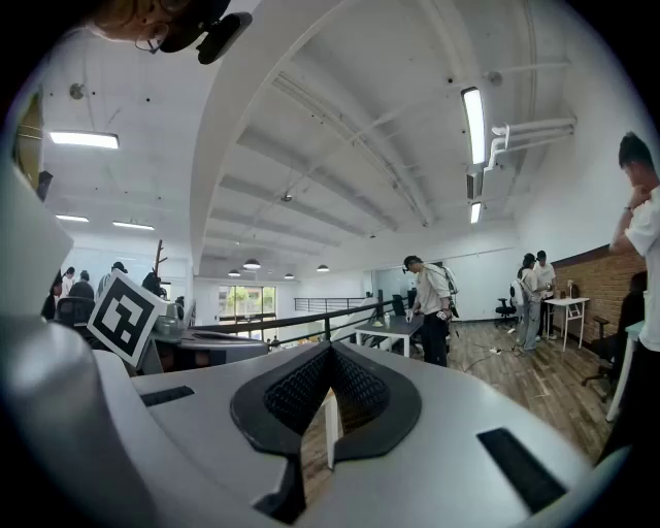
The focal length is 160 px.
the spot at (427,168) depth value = 2.45 m.
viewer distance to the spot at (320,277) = 6.37 m.
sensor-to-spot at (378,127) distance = 1.71 m.
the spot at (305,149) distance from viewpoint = 2.18 m.
